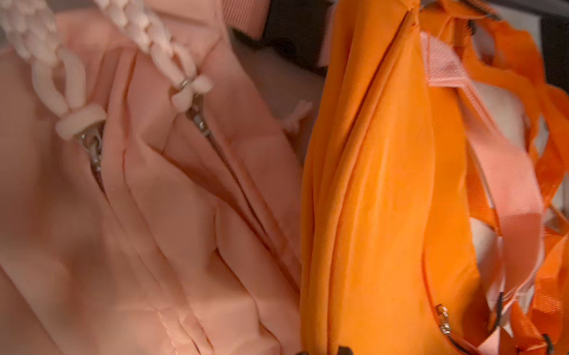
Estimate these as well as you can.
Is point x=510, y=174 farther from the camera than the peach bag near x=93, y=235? yes
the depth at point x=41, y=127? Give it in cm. 11.8 cm
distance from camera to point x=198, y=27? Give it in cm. 14.1 cm
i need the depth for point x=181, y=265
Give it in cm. 13.5 cm
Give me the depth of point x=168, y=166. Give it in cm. 12.6 cm
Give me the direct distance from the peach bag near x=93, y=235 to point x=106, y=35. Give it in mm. 66 mm
